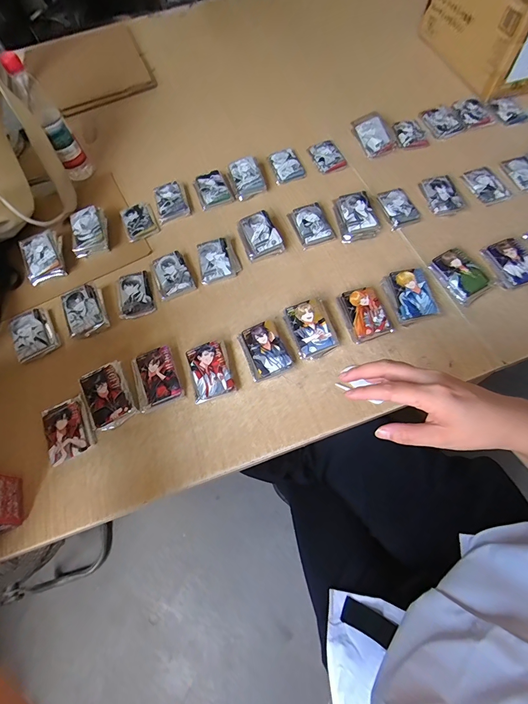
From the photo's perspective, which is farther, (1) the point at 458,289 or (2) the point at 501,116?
(2) the point at 501,116

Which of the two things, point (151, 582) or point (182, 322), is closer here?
point (182, 322)

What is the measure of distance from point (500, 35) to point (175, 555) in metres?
1.636

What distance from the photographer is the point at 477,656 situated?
28.9 centimetres

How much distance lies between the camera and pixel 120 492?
0.448 meters

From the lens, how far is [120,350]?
0.552 m

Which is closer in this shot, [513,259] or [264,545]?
[513,259]

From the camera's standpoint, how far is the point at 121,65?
89.1cm

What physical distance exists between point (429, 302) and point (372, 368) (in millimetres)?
241

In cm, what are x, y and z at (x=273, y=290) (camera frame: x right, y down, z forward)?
(1.7, -11.0, 58.4)

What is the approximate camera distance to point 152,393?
19.52 inches

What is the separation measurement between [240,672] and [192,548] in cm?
32.9

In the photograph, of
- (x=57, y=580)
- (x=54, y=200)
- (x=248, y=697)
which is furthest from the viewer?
(x=57, y=580)

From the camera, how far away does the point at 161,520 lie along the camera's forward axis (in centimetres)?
102.8

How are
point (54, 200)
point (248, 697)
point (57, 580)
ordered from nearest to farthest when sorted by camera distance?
point (54, 200) → point (248, 697) → point (57, 580)

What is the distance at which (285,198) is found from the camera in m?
0.682

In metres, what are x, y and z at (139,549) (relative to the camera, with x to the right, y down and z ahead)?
(-0.380, 0.604, 1.001)

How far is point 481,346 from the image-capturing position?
53.2 cm

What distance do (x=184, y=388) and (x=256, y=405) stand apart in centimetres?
11.6

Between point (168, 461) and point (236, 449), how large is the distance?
97mm

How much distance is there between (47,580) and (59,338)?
84.5 cm

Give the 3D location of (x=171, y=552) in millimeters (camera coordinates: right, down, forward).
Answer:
(-285, 615, 1005)

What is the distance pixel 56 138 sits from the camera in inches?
25.81
